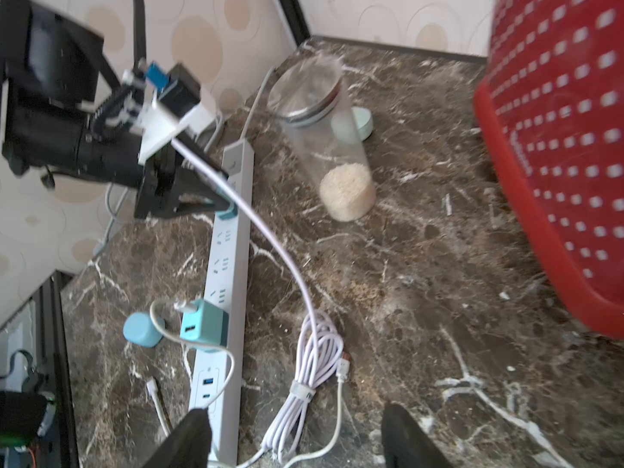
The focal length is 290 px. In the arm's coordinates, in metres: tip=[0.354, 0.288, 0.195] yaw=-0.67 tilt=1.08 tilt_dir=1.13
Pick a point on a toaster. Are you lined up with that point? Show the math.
Toaster: at (598, 156)
Where the gripper would land if lowered straight down: (384, 444)
Offset right in the picture ≈ 0.153 m
Offset up in the picture ≈ 0.122 m
Picture right, in the arm's axes = (cos(yaw), sin(yaw)) = (cos(-0.67), sin(-0.67)) = (0.784, -0.621)
Picture up, in the arm's axes = (-sin(yaw), cos(yaw)) = (0.621, 0.784)
Move = offset right × picture right + offset up × picture up = 0.153 × (0.784, -0.621) + 0.122 × (0.621, 0.784) = (0.196, 0.001) m
Target = tip + move = (0.354, 0.288) + (0.196, 0.001) = (0.550, 0.289) m
Distance to move = √(0.196² + 0.001²) = 0.196 m
Lined up (within 0.02 m)? 0.196 ≥ 0.02, so no
